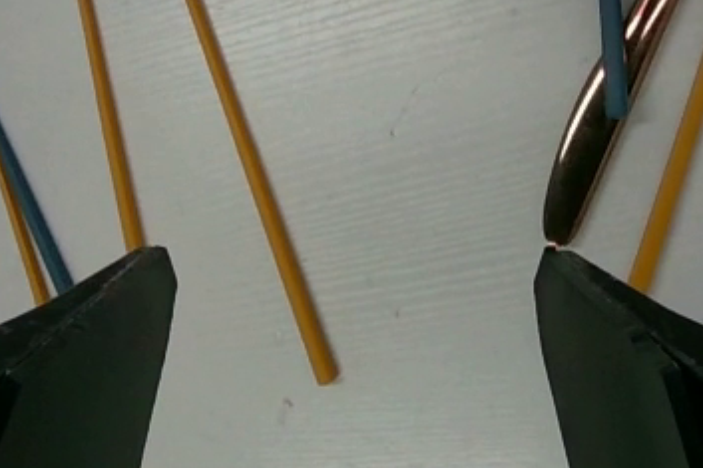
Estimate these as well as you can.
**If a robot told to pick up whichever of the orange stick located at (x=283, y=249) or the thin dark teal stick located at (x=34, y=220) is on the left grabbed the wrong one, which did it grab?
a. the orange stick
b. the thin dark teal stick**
a.

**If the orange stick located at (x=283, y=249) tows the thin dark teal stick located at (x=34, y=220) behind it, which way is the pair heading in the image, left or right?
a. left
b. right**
b.

